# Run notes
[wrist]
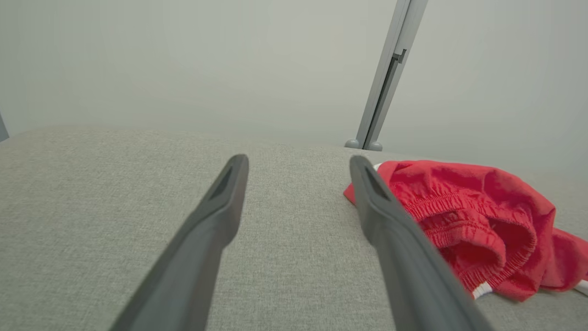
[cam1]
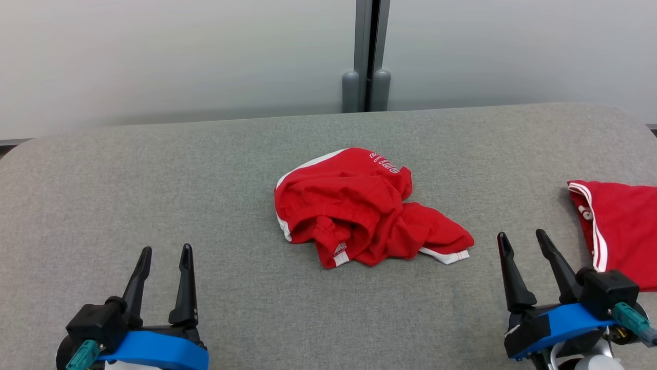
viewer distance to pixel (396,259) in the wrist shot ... 6.6 centimeters
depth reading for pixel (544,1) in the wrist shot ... 56.2 centimeters
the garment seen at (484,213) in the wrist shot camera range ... 22.6 centimeters
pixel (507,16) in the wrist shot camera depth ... 58.3 centimeters
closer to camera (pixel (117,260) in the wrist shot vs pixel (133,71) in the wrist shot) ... pixel (117,260) in the wrist shot
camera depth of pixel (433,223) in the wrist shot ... 23.6 centimeters
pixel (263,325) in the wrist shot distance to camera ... 20.1 centimeters
